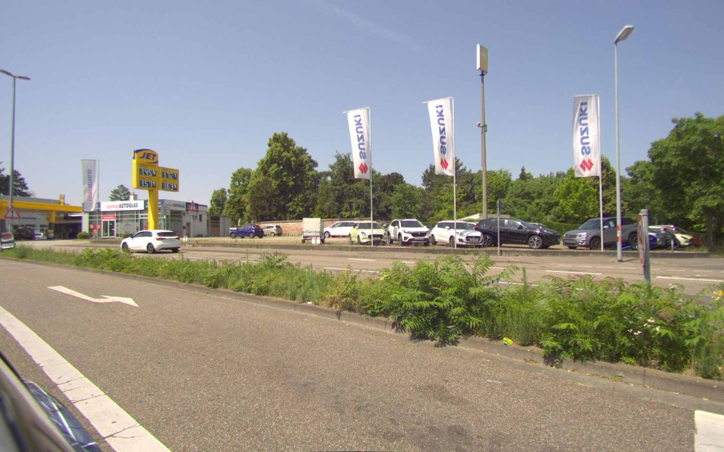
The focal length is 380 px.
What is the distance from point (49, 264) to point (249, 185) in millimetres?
64668

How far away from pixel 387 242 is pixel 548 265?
9.14 m

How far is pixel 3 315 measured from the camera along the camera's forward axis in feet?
22.2

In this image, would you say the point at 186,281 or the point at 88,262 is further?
the point at 88,262

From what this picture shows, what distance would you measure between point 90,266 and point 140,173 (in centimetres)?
2147

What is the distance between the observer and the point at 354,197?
5213cm

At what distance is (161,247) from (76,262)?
286 inches

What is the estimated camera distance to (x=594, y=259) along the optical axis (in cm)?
1806

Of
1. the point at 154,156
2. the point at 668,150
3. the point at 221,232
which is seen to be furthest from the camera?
the point at 221,232

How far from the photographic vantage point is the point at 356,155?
2100 centimetres

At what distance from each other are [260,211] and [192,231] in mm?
11270

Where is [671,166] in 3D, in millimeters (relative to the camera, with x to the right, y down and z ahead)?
(17082, -3069, 20424)

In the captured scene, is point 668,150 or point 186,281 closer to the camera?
point 186,281

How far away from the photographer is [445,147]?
19.6 m

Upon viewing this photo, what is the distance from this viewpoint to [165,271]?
10617 mm

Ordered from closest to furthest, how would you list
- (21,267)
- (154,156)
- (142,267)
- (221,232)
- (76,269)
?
(142,267) → (76,269) → (21,267) → (154,156) → (221,232)

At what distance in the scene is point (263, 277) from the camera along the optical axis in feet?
26.8

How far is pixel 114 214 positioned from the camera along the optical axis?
48.7 metres

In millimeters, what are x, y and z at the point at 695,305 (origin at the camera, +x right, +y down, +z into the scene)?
(3304, 768, 3659)

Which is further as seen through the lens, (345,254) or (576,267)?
(345,254)

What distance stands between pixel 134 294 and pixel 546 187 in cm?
7354

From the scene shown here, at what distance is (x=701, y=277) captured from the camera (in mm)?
10592

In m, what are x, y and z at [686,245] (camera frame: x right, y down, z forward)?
(22.28, 1.36, 25.41)
